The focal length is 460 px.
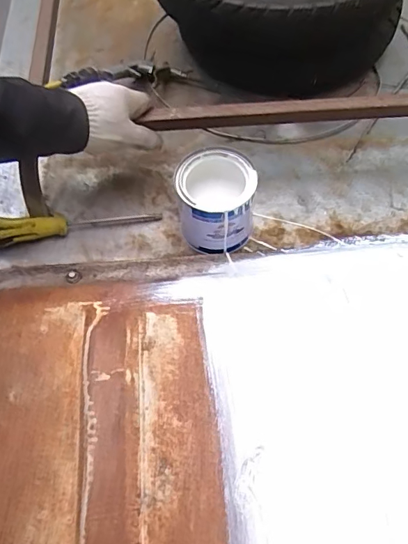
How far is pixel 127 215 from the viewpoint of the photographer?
1.931ft

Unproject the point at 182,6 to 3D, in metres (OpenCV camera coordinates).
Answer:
(-0.029, -0.346, 0.603)

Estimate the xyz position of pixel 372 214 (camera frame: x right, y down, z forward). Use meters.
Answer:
(0.213, -0.072, 0.590)

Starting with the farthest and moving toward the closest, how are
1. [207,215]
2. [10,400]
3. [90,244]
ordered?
[90,244] > [207,215] > [10,400]

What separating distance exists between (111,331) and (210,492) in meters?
0.169

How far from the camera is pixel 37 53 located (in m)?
0.757

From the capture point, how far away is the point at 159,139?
584 mm

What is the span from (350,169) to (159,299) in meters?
0.330

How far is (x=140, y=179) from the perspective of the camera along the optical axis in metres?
0.623

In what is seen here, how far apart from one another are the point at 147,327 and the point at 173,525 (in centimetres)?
17.3

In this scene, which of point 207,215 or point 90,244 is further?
point 90,244

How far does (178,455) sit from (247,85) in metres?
0.541

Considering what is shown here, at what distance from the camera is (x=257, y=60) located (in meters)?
0.637

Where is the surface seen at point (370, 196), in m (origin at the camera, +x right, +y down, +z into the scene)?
(0.214, -0.097, 0.600)

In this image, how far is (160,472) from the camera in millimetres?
387

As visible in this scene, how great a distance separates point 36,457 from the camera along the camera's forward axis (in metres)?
0.396

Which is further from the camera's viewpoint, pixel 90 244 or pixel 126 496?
pixel 90 244

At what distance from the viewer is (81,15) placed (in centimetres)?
78.3

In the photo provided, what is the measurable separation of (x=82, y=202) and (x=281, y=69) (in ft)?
1.069

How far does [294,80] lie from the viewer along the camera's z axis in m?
0.656

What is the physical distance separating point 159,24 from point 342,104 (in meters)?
0.372

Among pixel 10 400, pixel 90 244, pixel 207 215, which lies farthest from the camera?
pixel 90 244

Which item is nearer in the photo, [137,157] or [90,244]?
[90,244]
